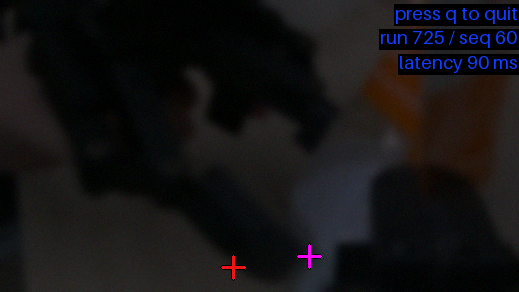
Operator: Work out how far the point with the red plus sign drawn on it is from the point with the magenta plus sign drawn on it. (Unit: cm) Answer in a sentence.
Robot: Measured point to point, the point with the red plus sign drawn on it and the point with the magenta plus sign drawn on it are 10.9 cm apart.
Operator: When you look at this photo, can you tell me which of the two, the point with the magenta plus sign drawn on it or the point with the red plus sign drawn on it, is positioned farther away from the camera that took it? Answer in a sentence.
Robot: Checking the point with the magenta plus sign drawn on it against the point with the red plus sign drawn on it, the farther from the camera turns out to be the point with the red plus sign drawn on it.
